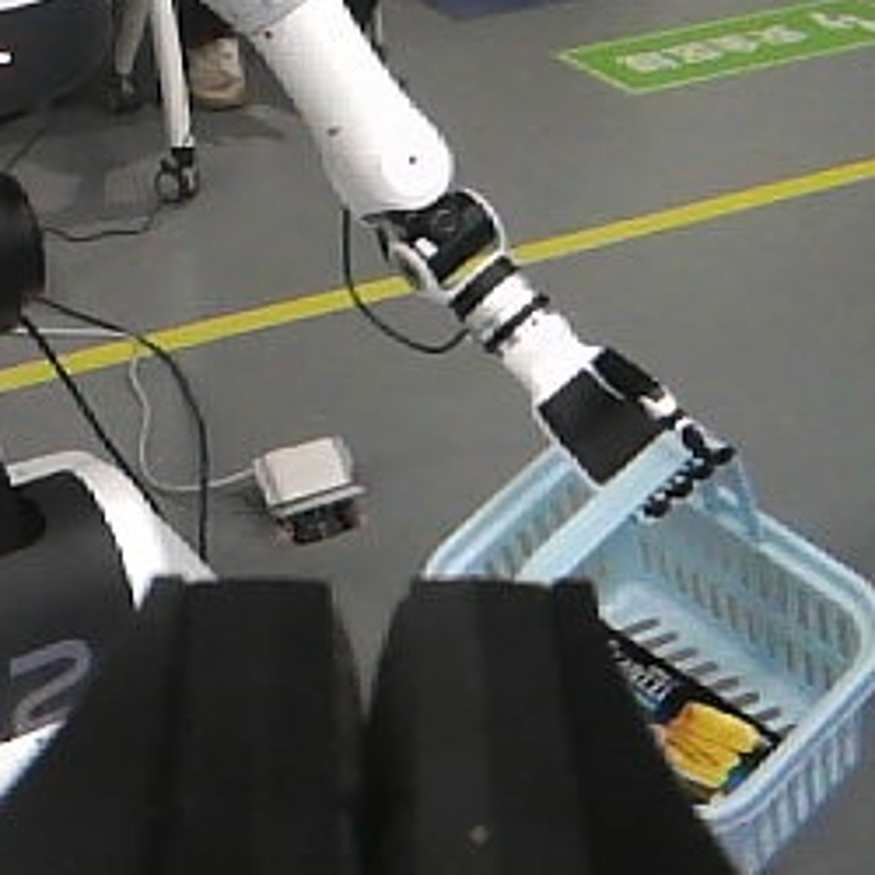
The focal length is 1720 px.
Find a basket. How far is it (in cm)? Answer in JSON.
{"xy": [715, 586], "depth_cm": 135.4}
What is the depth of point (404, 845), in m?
0.090
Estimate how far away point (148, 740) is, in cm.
9.7
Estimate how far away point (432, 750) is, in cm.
9.8
